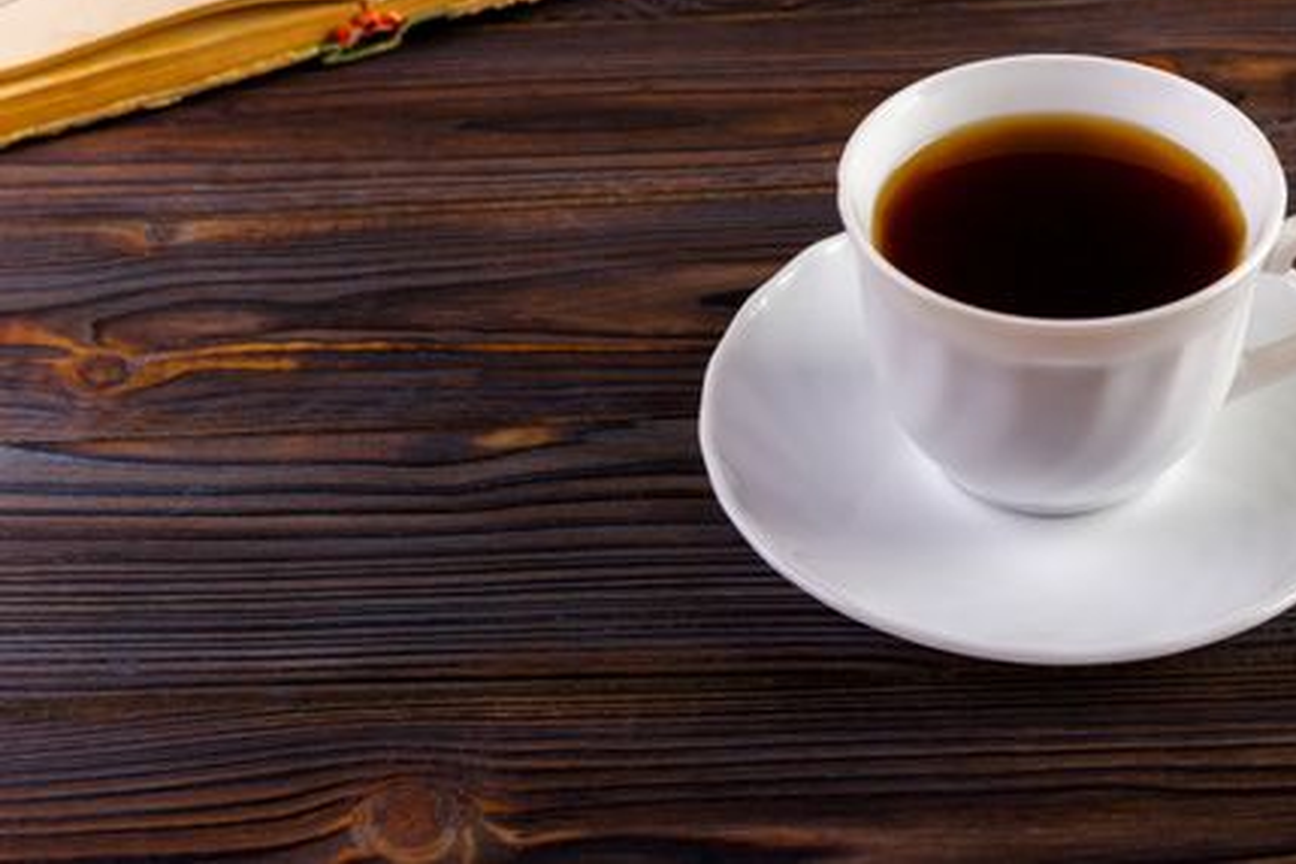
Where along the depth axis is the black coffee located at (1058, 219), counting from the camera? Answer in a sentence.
The black coffee located at (1058, 219) has a depth from the camera of 53.0 cm.
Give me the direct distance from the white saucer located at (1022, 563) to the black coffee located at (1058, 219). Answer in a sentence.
The Euclidean distance from the white saucer located at (1022, 563) to the black coffee located at (1058, 219) measures 7.5 cm.
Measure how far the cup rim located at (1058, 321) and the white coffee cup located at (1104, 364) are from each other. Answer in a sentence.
The cup rim located at (1058, 321) and the white coffee cup located at (1104, 364) are 1.4 cm apart.
